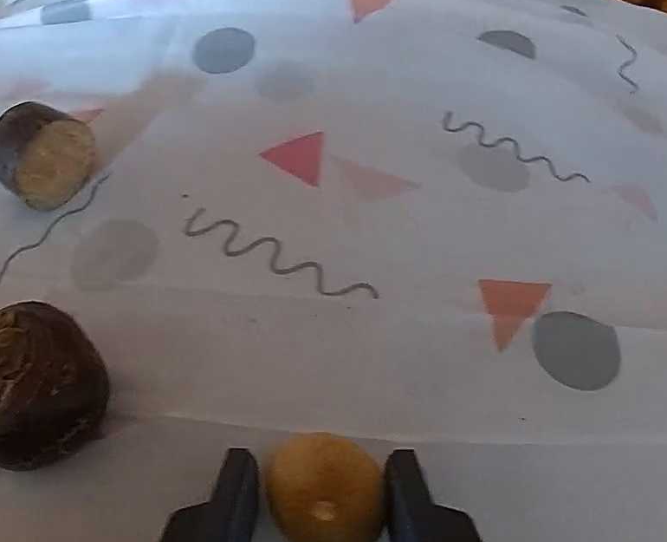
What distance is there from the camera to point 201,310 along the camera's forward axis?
0.490ft

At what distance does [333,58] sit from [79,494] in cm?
20.6

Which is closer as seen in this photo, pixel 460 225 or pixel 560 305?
pixel 560 305

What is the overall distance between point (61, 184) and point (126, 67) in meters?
0.089

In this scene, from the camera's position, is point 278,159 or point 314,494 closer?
point 314,494

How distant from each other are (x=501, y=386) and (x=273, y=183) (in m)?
0.103

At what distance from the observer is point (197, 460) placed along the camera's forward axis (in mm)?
120

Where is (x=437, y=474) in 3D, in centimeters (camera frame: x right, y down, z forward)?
(2.6, 4.9, 12.1)

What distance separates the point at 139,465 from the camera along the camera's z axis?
117 millimetres

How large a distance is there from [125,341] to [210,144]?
91 mm

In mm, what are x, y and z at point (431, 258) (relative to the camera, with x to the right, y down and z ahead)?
(31, -4, 167)

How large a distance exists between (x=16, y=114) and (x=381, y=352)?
14.7 cm

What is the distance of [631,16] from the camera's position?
299 millimetres

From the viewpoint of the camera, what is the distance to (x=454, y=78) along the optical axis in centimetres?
23.1

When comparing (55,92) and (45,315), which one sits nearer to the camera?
(45,315)

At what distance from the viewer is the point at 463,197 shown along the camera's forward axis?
0.189 m

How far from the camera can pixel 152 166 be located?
0.623 feet

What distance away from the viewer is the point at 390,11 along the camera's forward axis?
23.1cm

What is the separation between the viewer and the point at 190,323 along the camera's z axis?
5.75 inches

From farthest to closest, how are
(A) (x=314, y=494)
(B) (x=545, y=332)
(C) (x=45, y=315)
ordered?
(B) (x=545, y=332) → (C) (x=45, y=315) → (A) (x=314, y=494)

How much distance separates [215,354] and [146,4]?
195mm

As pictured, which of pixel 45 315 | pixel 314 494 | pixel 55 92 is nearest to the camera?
pixel 314 494

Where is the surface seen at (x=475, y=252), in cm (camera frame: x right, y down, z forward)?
(4.6, -0.6, 17.1)
